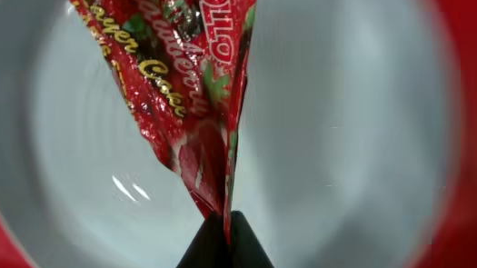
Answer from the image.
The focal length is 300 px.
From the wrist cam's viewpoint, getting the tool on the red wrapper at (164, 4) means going up.
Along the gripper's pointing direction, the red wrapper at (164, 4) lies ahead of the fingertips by 0.3 inches.
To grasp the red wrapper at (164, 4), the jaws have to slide left.
